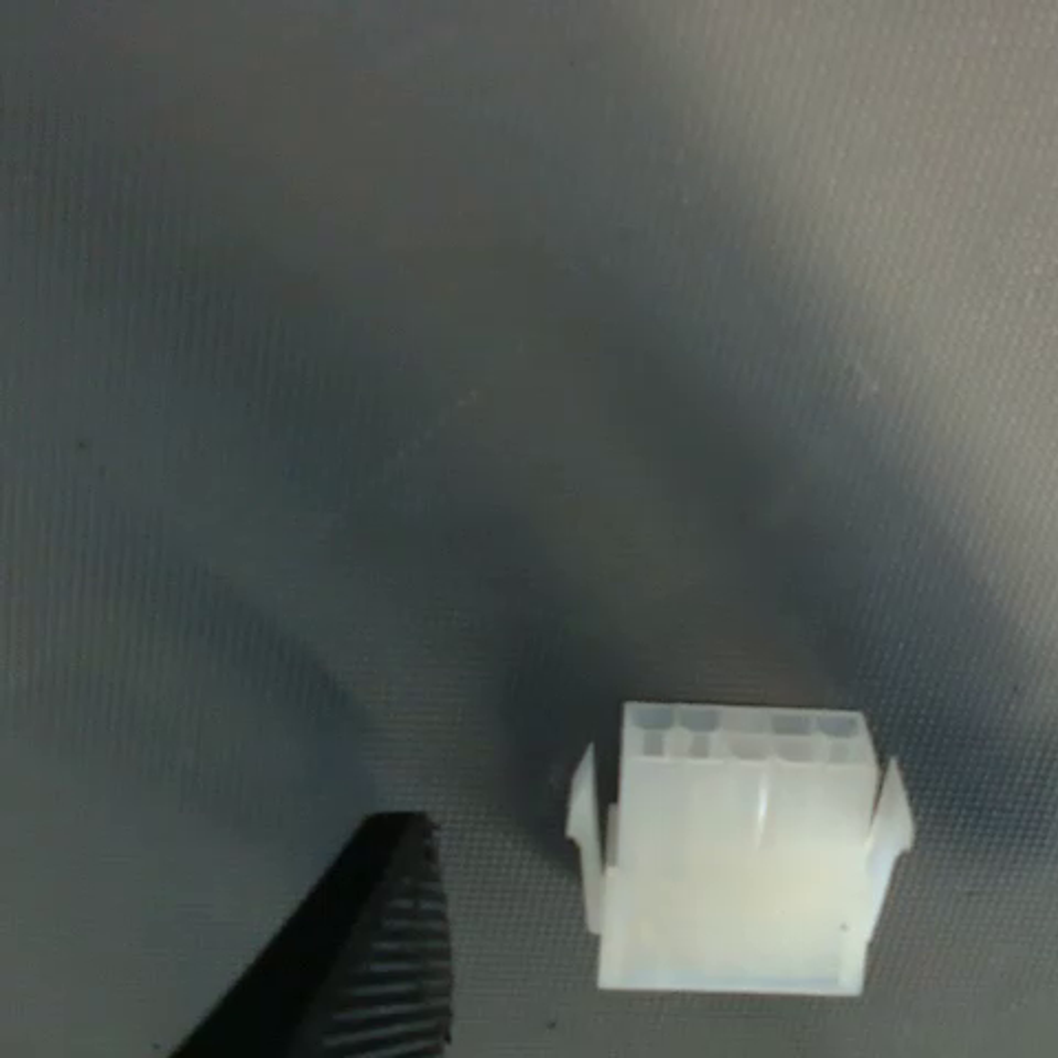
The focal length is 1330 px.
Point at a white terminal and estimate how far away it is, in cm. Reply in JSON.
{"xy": [757, 843], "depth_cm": 12.0}
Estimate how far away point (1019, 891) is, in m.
0.137
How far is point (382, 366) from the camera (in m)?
0.114
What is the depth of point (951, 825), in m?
0.134
